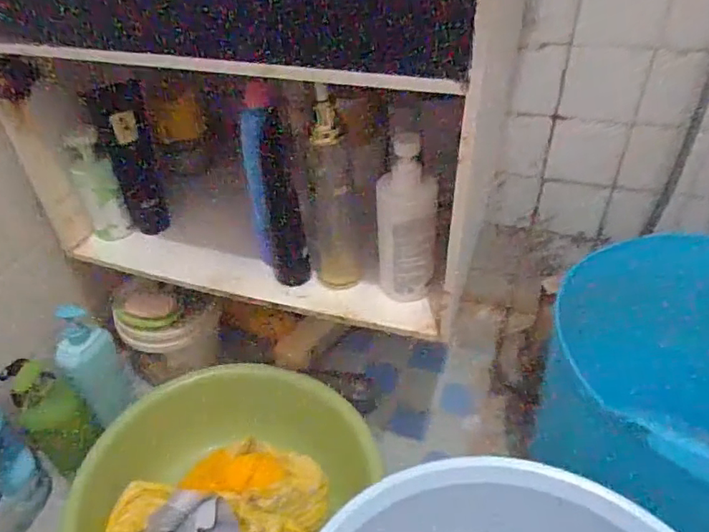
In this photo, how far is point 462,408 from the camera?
936mm

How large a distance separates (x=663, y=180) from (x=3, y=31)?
891mm

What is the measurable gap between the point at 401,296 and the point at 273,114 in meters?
0.261

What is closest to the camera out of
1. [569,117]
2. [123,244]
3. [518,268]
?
[123,244]

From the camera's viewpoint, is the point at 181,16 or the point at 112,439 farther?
the point at 112,439

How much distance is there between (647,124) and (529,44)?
210 millimetres

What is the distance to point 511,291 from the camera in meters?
1.018

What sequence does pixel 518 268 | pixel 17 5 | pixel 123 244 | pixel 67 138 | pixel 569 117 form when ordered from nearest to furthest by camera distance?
pixel 17 5, pixel 67 138, pixel 123 244, pixel 569 117, pixel 518 268

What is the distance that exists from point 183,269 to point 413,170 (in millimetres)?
430

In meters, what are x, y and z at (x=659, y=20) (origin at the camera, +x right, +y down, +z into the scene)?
(0.404, -0.326, 0.759)

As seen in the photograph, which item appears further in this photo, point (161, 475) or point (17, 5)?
point (161, 475)

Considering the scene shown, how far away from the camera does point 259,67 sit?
18.73 inches

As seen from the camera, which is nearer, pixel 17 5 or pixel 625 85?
pixel 17 5

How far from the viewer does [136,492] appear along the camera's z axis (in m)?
0.722

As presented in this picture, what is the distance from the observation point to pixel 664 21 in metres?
0.757

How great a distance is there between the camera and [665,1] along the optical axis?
0.743m

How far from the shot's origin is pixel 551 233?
97.4 cm

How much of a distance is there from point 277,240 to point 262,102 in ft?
0.576

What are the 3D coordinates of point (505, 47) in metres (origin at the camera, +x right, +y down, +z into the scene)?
(0.222, -0.325, 0.835)

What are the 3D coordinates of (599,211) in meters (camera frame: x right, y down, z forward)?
(0.404, -0.089, 0.929)

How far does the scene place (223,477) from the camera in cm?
74.5

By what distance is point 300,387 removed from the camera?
2.671ft

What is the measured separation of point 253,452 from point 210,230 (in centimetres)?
35.0
